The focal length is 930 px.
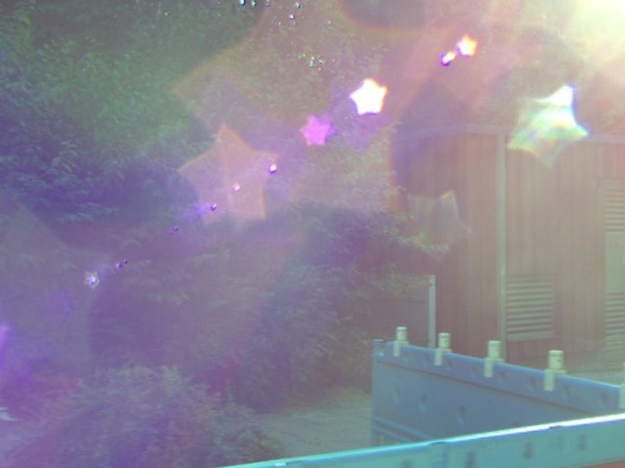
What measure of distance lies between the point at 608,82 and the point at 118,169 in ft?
79.0

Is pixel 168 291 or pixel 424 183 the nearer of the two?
pixel 168 291

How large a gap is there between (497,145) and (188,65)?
4.29 m

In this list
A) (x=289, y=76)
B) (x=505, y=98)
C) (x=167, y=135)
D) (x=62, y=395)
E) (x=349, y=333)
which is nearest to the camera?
(x=62, y=395)

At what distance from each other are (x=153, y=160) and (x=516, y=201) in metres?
5.64

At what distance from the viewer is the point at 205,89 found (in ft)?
30.2

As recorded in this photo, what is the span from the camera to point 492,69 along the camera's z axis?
14.4 meters

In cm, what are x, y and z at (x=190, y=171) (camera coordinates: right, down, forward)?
(-121, -59, 911)

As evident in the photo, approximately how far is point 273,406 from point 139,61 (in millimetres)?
3667

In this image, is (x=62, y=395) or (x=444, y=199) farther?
(x=444, y=199)

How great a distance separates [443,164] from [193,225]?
4103 mm

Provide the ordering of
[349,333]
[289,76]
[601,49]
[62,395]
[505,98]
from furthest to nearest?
[601,49], [505,98], [289,76], [349,333], [62,395]

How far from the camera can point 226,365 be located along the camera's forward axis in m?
8.25

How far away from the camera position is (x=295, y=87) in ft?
33.1

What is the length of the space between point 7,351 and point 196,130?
3.13m

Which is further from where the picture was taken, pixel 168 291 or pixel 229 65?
pixel 229 65

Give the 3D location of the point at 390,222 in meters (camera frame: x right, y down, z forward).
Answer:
(0.76, -0.12, 10.00)

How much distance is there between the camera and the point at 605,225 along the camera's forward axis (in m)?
13.7

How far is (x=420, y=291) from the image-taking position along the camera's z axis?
36.0 ft

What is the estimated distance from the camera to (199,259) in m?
8.67

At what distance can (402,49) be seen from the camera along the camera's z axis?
21756 millimetres

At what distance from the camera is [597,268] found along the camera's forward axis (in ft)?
44.2

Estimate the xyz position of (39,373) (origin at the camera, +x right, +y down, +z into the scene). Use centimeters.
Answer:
(-233, 115, 771)
